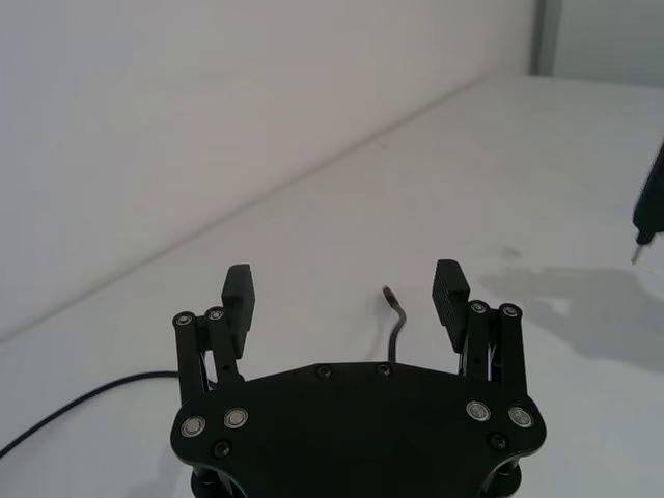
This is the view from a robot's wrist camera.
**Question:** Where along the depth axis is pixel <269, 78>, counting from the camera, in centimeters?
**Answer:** Looks like 47.4 centimeters.

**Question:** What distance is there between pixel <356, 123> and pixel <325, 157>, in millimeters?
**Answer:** Best guess: 68 millimeters.

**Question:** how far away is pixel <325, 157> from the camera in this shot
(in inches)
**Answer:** 22.8 inches.

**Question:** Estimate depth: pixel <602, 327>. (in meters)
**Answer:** Pixel <602, 327> sits about 0.296 meters away.

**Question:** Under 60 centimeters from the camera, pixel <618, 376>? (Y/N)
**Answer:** Y.

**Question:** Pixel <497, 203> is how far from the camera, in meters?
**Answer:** 0.437 meters.

